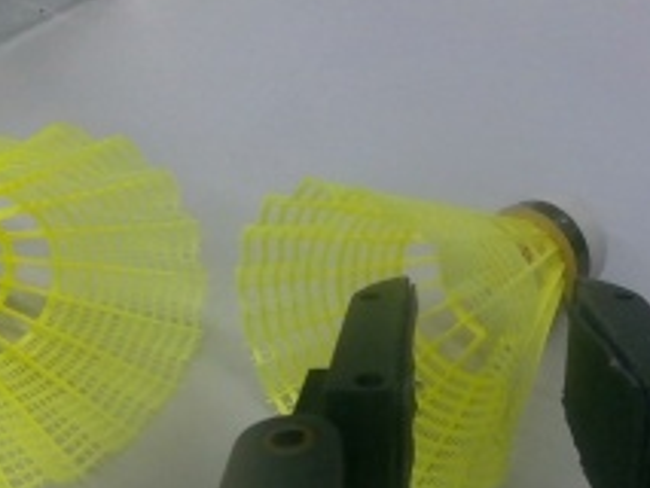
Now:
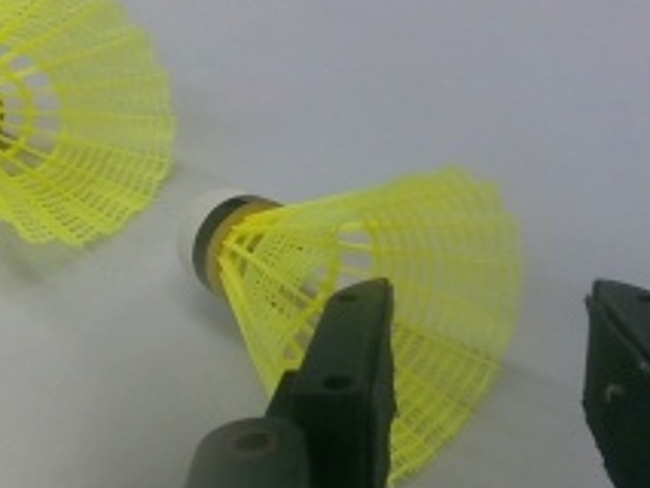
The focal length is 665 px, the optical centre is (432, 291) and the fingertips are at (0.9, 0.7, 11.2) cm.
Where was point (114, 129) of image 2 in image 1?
[123, 285]
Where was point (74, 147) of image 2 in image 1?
[70, 308]
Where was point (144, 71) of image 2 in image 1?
[164, 218]
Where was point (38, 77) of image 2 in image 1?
[22, 219]
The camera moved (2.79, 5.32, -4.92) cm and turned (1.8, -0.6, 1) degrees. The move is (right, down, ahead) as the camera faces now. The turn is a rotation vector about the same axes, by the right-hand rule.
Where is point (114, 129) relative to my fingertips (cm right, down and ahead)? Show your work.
In image 1: (123, 285)
Lens distortion: small
With the camera's turn undone = (123, 285) rotated by (-1.8, 0.6, -1) degrees = (131, 311)
Parallax in y = 311 - 129 = 182 px
Pixels from centre = 311 - 291 = 20 px
Depth = (focal length * move down - pixels from centre * move ahead) / parallax = (665 * 5.32 - 20 * (-4.92)) / 182 = (3537.8 - (-98.4)) / 182 = 3636.2 / 182 = 20.0 cm
Right of the camera = (x - centre x) * depth / focal length = (114 - 432) * 20.0 / 665 = -9.6 cm
Down from the camera = (y - centre y) * depth / focal length = (129 - 291) * 20.0 / 665 = -4.9 cm
From the fingertips = (right, down, depth) - fingertips = (-9.6, -4.9, 20.0) - (0.9, 0.7, 11.2) = (-10.5, -5.6, 8.8) cm
Is that point where the fingertips would close? no
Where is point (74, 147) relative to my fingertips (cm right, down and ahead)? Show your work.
In image 1: (70, 308)
Lens distortion: small
With the camera's turn undone = (70, 308) rotated by (-1.8, 0.6, -1) degrees = (79, 335)
Parallax in y = 335 - 147 = 188 px
Pixels from centre = 335 - 291 = 44 px
Depth = (focal length * move down - pixels from centre * move ahead) / parallax = (665 * 5.32 - 44 * (-4.92)) / 188 = (3537.8 - (-216.48)) / 188 = 3754.28 / 188 = 20.0 cm
Right of the camera = (x - centre x) * depth / focal length = (74 - 432) * 20.0 / 665 = -10.8 cm
Down from the camera = (y - centre y) * depth / focal length = (147 - 291) * 20.0 / 665 = -4.3 cm
From the fingertips = (right, down, depth) - fingertips = (-10.8, -4.3, 20.0) - (0.9, 0.7, 11.2) = (-11.7, -5.0, 8.8) cm
Is that point where the fingertips would close? no
